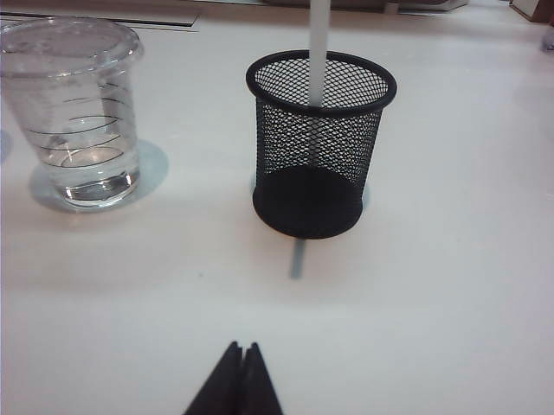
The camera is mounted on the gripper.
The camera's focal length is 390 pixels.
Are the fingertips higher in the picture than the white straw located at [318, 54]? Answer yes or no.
No
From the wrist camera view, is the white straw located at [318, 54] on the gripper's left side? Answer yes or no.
No
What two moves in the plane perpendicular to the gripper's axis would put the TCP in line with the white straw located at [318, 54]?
2.5 cm right / 4.2 cm up
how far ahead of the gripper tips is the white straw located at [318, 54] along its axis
15.6 cm
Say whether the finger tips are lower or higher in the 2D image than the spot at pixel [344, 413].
Higher
